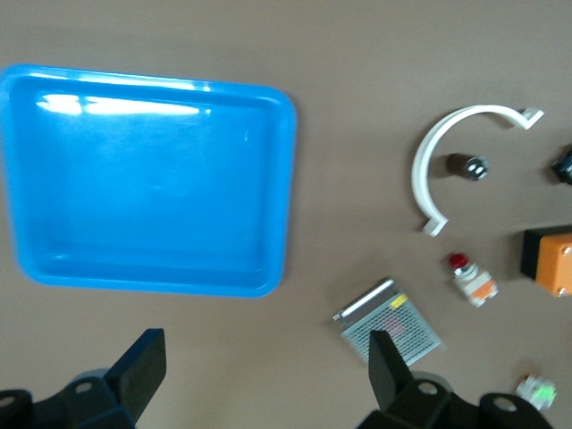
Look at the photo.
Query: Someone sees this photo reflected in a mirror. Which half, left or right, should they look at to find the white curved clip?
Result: left
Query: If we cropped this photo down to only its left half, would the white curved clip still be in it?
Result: no
